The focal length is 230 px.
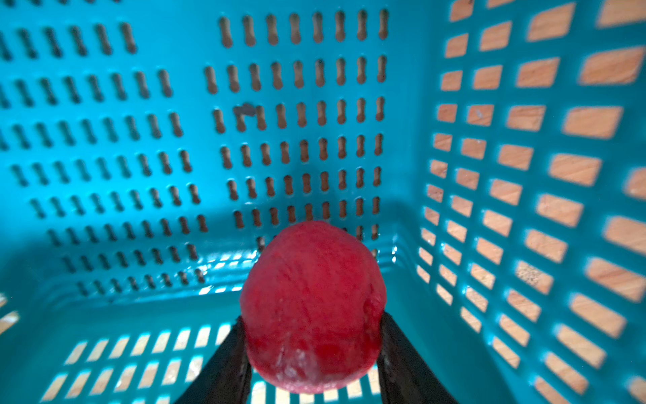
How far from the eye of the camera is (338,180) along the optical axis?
0.12 meters

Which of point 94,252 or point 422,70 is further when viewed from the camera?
point 94,252

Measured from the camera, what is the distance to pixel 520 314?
2.91 inches

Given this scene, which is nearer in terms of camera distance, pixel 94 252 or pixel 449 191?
pixel 449 191

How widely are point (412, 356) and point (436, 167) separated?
0.255 ft

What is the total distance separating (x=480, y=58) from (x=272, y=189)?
0.312 feet

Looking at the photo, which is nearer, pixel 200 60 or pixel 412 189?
pixel 200 60

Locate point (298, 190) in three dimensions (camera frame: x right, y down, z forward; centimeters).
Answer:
(-0.9, -0.2, 11.4)

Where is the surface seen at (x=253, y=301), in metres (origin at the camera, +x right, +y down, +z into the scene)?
(-0.022, 0.035, 0.080)

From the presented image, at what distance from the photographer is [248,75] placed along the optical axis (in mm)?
95

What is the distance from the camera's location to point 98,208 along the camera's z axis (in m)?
0.11

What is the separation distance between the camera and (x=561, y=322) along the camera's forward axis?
6.4 cm

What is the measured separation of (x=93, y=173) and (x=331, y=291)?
11.6 centimetres

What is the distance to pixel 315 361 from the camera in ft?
0.23

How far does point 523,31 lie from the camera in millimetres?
62

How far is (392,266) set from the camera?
0.13 meters
